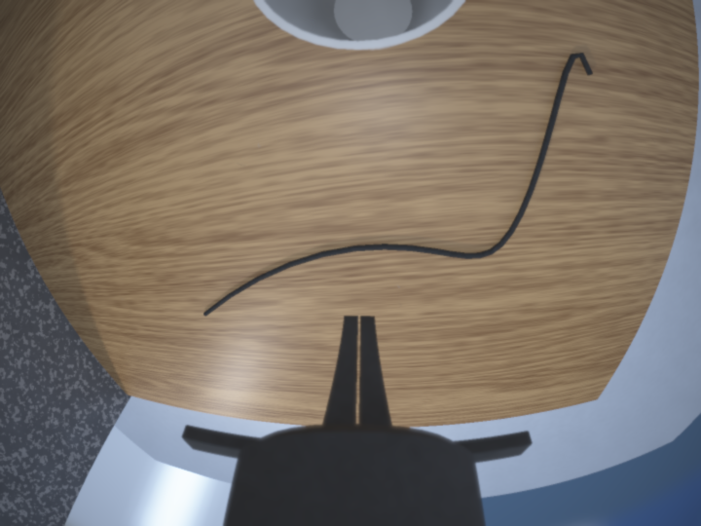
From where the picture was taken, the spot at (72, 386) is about 15 inches away.
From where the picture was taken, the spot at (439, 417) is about 15 inches away.
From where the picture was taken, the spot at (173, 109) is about 8 inches away.
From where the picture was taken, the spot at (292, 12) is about 4 inches away.
